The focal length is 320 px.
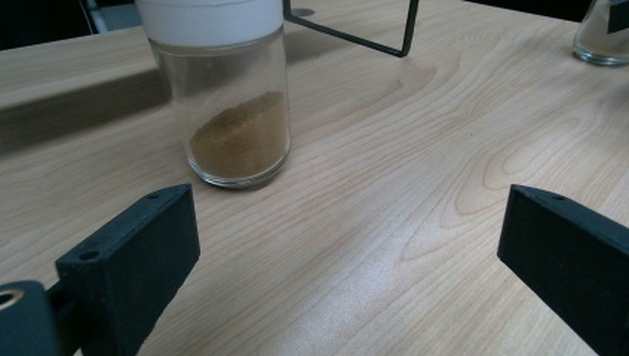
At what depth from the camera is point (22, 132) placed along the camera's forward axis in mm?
156

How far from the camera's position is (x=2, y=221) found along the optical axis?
0.113 meters

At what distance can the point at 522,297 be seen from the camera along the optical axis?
93 millimetres

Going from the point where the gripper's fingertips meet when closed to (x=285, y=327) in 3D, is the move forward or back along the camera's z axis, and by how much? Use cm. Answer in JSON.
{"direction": "back", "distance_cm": 2.7}

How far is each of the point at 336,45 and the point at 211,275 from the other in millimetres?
221

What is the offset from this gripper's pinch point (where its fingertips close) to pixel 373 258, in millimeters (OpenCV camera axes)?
(9, 18, -11)

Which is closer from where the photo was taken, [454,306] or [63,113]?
[454,306]

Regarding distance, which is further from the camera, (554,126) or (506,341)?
(554,126)

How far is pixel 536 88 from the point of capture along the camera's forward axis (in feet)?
0.663

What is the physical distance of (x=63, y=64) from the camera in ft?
0.732

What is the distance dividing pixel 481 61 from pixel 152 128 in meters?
0.227

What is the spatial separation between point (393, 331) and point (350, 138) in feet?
0.305

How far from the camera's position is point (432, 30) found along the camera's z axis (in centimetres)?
29.8

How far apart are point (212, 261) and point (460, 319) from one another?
0.075m

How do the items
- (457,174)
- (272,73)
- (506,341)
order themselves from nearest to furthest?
(506,341), (272,73), (457,174)

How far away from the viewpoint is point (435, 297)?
93 mm

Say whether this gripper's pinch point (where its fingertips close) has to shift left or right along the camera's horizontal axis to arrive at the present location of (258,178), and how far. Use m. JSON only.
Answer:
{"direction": "left", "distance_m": 0.031}

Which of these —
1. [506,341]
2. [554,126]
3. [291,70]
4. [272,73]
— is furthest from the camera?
[291,70]

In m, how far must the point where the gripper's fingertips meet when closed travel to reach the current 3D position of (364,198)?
0.014

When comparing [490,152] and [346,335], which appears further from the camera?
[490,152]

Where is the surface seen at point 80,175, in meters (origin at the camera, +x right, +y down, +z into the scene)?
(-0.097, -0.001, 0.133)

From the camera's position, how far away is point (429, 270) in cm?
10.0

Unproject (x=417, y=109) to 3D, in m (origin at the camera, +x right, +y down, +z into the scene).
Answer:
(0.057, -0.039, 0.180)

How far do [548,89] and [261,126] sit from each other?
190mm

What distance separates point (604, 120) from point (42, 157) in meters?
0.278

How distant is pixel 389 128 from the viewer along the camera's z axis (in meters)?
0.164

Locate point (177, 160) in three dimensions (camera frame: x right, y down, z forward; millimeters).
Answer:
(-60, -8, 141)
